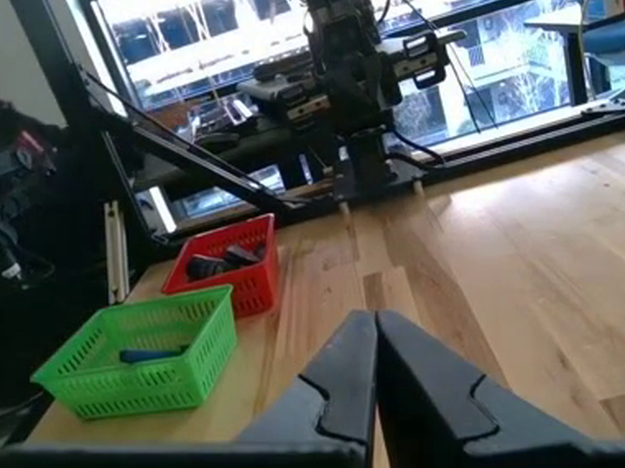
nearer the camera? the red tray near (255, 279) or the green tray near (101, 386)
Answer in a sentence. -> Between the red tray near (255, 279) and the green tray near (101, 386), the one that comes first in depth is the green tray.
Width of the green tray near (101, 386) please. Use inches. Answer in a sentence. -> From the image, the width of the green tray near (101, 386) is estimated at 6.7 inches.
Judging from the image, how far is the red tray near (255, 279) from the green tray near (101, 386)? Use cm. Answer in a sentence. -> Measured in 3D, the distance from the red tray near (255, 279) to the green tray near (101, 386) is 17.0 centimetres.
